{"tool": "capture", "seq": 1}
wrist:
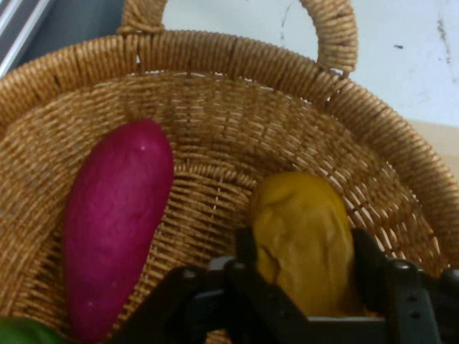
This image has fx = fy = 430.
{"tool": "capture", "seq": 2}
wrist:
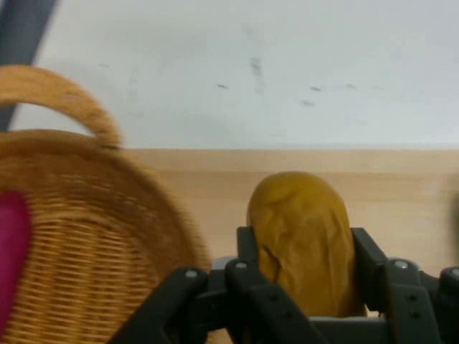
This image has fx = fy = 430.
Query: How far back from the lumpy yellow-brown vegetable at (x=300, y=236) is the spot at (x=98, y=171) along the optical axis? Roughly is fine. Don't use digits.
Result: Sixteen centimetres.
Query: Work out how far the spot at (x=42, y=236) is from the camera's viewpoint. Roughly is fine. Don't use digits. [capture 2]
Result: Thirty-four centimetres.
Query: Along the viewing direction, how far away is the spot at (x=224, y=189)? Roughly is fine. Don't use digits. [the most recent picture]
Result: Thirty-five centimetres.
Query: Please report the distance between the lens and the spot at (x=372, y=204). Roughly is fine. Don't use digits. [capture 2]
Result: Thirty-four centimetres.
